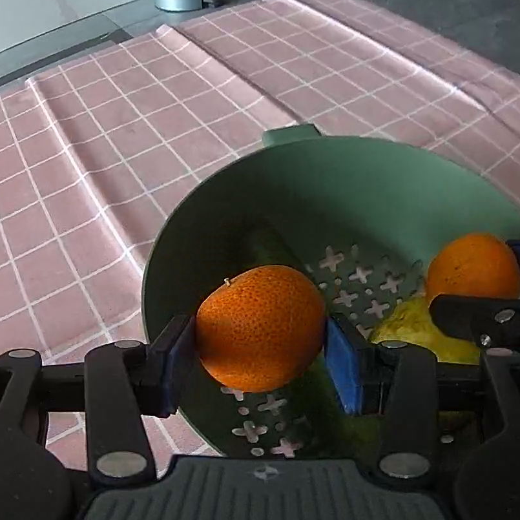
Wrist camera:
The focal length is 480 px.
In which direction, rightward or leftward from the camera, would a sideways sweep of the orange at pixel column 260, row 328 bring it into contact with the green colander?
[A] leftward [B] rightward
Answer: [B]
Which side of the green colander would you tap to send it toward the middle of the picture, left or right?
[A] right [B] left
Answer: [A]
